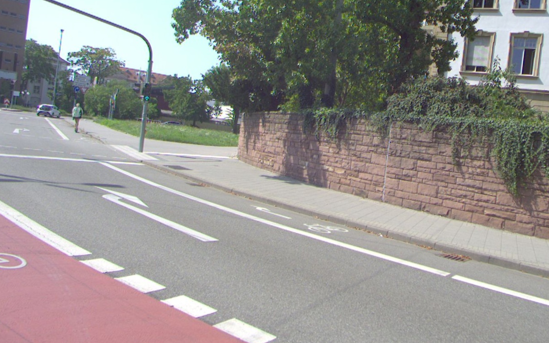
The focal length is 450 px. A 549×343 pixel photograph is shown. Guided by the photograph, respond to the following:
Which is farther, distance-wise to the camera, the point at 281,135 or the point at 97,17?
the point at 97,17

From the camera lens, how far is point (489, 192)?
10081 mm

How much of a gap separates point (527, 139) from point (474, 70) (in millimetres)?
28784

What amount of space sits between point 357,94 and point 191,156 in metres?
32.7

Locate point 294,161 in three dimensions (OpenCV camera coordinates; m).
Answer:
(0.75, -0.36, 16.32)

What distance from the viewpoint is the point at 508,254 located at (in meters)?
7.56

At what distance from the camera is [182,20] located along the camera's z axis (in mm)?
15908

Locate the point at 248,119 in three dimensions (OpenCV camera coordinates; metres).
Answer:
(-1.19, -2.44, 21.94)

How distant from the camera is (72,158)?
15.7 meters

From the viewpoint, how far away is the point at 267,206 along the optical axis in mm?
10658

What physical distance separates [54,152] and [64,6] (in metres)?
5.87

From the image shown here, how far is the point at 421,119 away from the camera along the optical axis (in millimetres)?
11485

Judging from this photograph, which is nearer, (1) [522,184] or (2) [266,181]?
(1) [522,184]

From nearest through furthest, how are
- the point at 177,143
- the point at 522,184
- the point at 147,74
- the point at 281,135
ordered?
the point at 522,184 < the point at 281,135 < the point at 147,74 < the point at 177,143

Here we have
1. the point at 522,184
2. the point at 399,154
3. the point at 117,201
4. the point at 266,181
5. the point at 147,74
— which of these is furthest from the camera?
the point at 147,74

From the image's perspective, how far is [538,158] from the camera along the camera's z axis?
30.4ft

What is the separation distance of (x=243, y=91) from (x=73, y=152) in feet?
23.5

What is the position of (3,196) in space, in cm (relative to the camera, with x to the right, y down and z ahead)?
(-435, 37, 802)

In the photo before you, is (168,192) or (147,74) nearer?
(168,192)

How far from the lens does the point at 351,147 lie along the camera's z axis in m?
13.6

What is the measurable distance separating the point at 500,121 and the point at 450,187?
2016 mm

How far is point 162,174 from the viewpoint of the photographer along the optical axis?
14378mm

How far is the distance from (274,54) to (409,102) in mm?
7361
